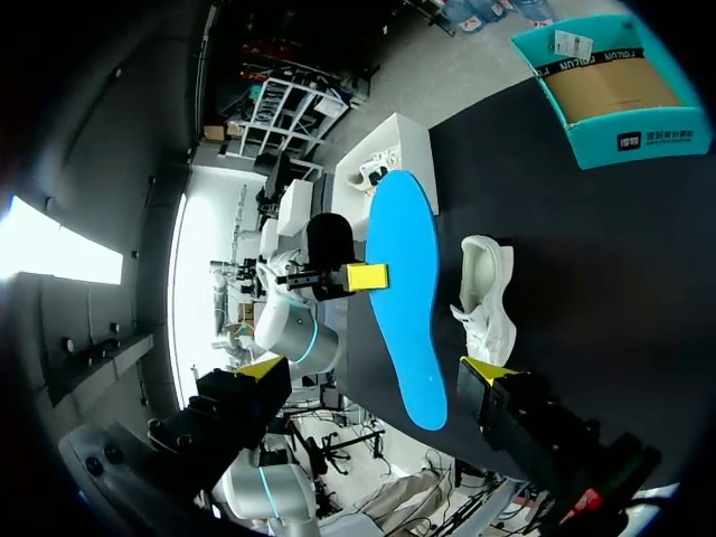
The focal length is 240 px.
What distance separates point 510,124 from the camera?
1.368 ft

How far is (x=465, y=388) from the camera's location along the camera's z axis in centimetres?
9.5

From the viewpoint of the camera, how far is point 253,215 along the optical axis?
398.7cm

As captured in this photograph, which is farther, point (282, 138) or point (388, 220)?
point (282, 138)

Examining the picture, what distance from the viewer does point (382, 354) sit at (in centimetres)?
77.2

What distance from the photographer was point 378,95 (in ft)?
7.754

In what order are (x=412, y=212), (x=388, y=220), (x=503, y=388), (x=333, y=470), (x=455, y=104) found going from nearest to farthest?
(x=503, y=388), (x=412, y=212), (x=388, y=220), (x=455, y=104), (x=333, y=470)

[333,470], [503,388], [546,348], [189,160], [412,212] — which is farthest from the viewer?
[189,160]

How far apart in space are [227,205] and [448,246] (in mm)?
4601

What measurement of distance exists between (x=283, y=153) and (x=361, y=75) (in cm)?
173.7

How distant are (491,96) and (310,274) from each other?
658 mm

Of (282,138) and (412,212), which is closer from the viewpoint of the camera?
(412,212)

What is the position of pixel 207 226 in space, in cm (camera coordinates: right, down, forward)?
(-317.6, -92.7, 356.9)

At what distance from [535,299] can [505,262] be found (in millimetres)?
100

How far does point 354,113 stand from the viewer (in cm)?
285.0

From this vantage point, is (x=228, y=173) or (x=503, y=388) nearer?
(x=503, y=388)

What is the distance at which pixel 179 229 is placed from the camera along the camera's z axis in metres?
3.268

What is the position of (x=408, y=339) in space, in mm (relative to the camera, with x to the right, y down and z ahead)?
(31, 59, 208)

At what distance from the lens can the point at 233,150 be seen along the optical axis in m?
3.705

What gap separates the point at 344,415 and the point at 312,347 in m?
1.812

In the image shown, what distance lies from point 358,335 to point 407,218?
0.766m

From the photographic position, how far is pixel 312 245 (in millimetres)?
290

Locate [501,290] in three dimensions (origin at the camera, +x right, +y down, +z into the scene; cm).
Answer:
(25.3, 3.0, 42.1)
